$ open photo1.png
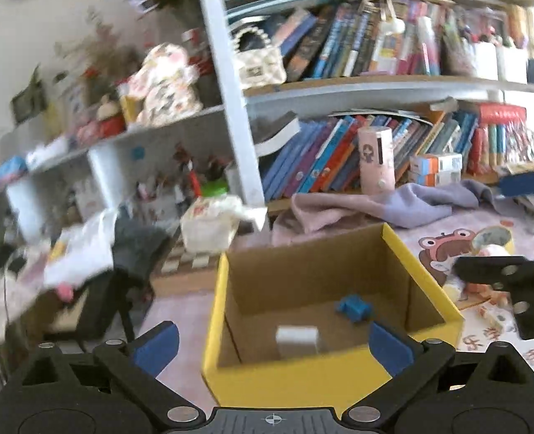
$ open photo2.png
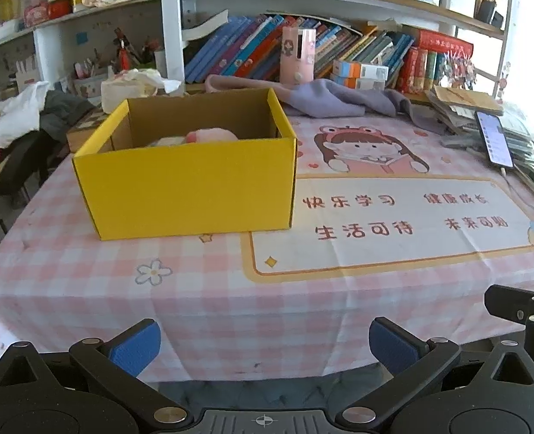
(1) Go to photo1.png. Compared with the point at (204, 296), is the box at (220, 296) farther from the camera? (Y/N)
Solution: N.
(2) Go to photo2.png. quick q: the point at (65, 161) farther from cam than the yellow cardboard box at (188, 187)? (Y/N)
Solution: Y.
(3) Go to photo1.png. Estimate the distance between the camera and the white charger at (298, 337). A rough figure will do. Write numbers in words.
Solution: Thirty-five centimetres.
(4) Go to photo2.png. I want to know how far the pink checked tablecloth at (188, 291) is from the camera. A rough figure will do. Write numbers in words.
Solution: Thirty-one centimetres.
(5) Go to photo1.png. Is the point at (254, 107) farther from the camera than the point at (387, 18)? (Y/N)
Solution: Y.
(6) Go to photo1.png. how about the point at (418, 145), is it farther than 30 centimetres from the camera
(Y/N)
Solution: Y.
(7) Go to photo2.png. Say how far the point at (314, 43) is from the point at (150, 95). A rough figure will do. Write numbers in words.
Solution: Forty-two centimetres.
